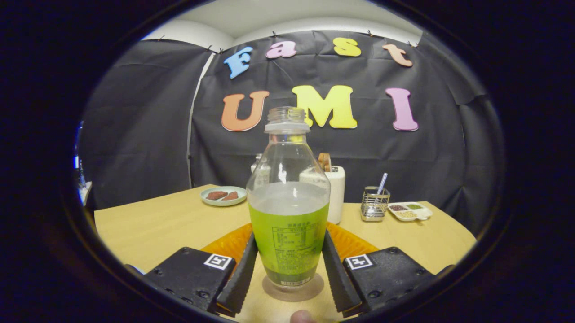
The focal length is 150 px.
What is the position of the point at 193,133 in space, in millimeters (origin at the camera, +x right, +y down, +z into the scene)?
(-704, -259, 839)

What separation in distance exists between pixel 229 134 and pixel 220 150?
0.119 m

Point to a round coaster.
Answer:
(310, 292)

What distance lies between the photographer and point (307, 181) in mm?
96

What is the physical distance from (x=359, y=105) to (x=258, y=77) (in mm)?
631

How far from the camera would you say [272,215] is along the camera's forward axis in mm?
89

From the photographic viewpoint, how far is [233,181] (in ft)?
2.536

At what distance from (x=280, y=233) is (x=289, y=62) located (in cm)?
98.3

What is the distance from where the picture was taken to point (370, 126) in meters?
0.596

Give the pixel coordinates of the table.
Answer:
[161,224]

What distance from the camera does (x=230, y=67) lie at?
2.559ft

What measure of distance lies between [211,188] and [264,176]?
1.935 ft

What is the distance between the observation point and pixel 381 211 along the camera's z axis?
34.0cm

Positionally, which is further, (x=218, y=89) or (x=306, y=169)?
(x=218, y=89)

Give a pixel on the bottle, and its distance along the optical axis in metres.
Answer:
(287, 210), 0.088 metres

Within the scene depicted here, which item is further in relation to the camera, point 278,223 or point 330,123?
point 330,123

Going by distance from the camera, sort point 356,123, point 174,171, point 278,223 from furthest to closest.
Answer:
1. point 174,171
2. point 356,123
3. point 278,223

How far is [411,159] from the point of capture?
51.9cm

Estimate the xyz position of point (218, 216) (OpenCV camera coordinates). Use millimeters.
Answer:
(-223, 183, 375)

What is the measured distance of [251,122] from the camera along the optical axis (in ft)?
2.436
